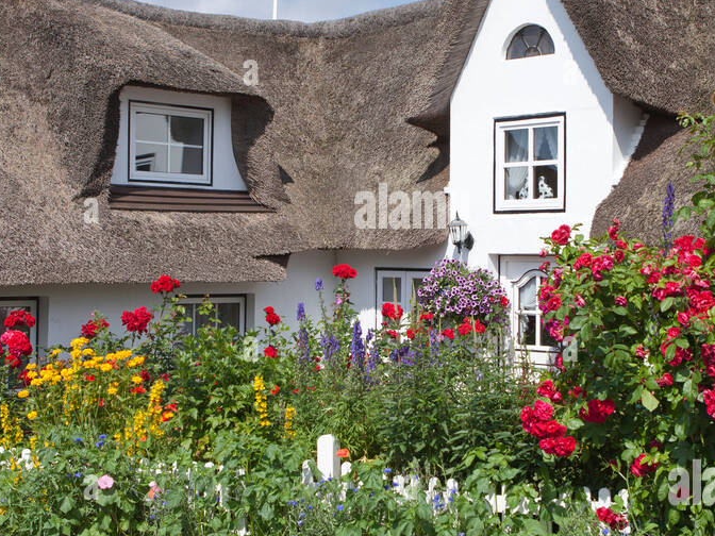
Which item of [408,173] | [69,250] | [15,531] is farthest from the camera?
[408,173]

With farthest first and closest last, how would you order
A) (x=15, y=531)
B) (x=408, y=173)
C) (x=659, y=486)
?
1. (x=408, y=173)
2. (x=15, y=531)
3. (x=659, y=486)

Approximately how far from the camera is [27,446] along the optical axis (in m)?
7.71

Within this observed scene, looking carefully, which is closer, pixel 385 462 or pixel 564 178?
pixel 385 462

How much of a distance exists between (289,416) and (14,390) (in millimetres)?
2372

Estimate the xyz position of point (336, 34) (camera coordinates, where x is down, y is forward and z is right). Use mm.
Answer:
(-4188, 18754, -365)

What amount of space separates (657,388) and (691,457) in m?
0.40

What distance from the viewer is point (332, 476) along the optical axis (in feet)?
22.2

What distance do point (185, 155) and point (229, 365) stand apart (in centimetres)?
719

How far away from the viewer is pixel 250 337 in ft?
29.0

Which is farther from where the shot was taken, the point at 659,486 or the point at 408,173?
the point at 408,173

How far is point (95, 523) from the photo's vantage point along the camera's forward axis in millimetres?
6818

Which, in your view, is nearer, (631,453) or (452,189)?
(631,453)

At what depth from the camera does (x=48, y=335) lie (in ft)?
42.3

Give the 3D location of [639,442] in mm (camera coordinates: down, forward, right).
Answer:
(950, 5605, 1534)

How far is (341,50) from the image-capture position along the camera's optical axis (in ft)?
60.6

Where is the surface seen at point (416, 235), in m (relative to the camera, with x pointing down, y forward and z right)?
(-0.44, 14.12, 0.80)

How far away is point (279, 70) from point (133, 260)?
6.09 m

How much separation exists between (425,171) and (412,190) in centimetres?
39

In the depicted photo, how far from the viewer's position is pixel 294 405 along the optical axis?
8357 mm

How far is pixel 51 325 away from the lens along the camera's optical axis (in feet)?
42.5

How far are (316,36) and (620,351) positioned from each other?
14539mm

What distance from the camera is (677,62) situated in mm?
13302
